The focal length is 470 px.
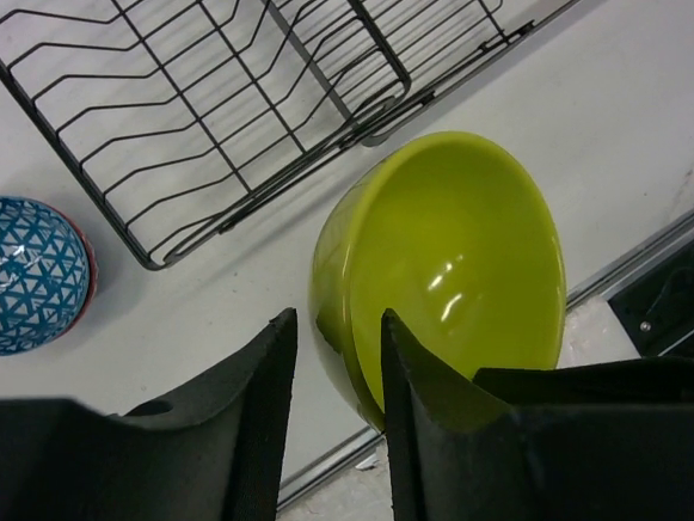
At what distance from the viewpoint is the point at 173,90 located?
40.8 cm

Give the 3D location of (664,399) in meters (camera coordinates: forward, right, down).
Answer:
(0.142, 0.100, 0.044)

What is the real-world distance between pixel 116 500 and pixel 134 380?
42.7cm

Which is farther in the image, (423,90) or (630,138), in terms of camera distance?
(630,138)

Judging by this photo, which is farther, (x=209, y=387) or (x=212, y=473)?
(x=209, y=387)

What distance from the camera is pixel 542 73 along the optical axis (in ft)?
1.381

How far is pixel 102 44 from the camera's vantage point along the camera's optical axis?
1.320 feet

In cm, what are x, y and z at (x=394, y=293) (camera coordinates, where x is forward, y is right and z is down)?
(19.8, 2.0, 1.4)

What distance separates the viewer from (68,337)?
0.420m

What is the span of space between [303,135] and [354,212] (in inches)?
11.69

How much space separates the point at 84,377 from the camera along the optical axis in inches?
16.66

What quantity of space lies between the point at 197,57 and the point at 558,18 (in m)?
0.325

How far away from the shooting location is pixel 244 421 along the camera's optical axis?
0.255ft

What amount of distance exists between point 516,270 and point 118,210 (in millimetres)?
354

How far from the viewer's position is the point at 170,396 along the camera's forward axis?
8.5cm

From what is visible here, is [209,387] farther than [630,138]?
No

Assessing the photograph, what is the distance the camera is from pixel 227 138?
0.410 m
